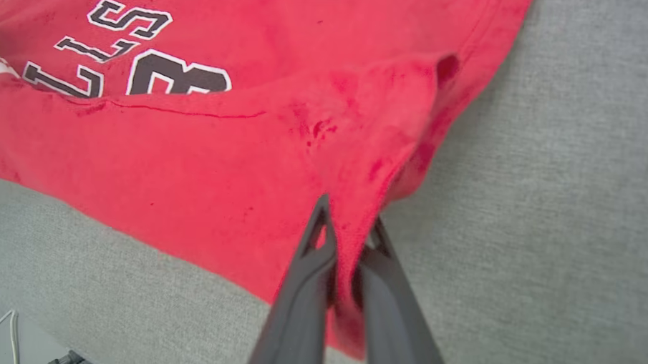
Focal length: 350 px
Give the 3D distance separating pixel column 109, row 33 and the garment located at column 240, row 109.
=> They're about 143 millimeters apart.
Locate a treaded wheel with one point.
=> I don't see the treaded wheel anywhere in the frame.
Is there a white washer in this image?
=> No.
